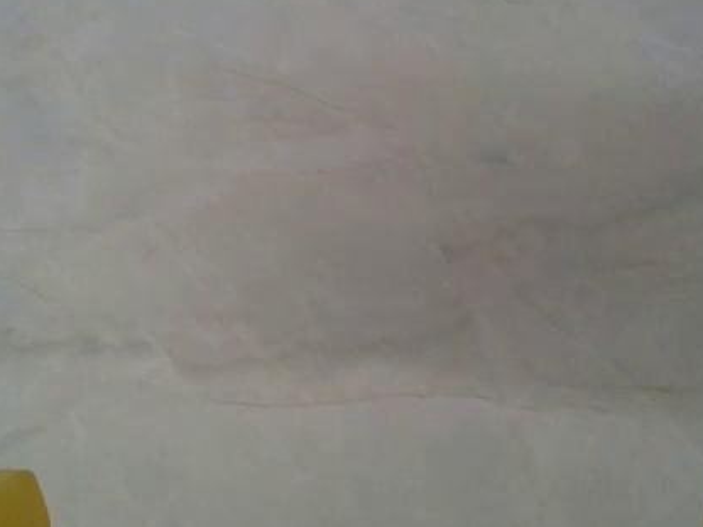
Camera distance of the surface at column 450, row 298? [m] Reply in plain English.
The distance from the camera to the surface at column 450, row 298 is 0.198 metres.
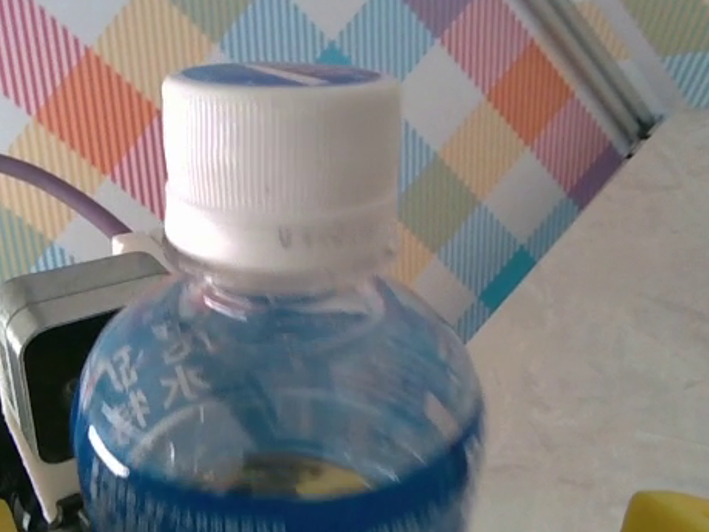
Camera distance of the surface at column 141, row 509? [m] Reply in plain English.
The distance from the camera to the surface at column 141, row 509 is 0.072 metres.
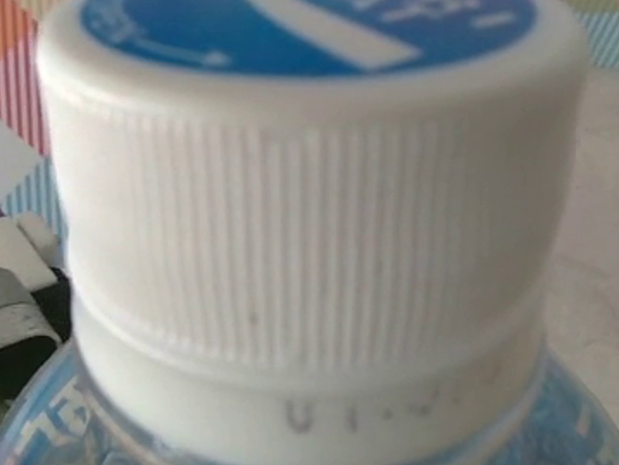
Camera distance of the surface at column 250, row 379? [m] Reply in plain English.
The distance from the camera to the surface at column 250, row 379 is 0.061 metres.
